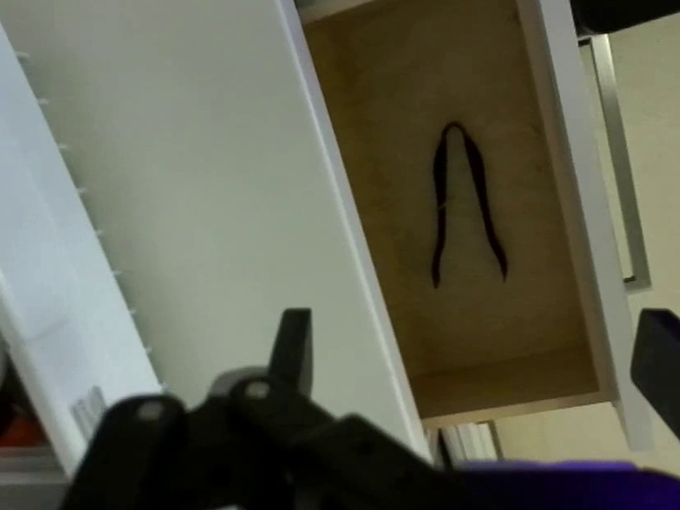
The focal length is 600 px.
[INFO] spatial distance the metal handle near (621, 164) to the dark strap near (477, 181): 125 mm.
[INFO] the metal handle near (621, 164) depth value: 492 mm.
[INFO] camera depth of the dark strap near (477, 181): 561 mm.
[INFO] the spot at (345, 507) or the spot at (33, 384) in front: The spot at (345, 507).
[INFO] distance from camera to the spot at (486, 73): 538 mm.
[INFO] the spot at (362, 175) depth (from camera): 589 mm.
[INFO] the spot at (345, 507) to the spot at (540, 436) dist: 1406 mm.
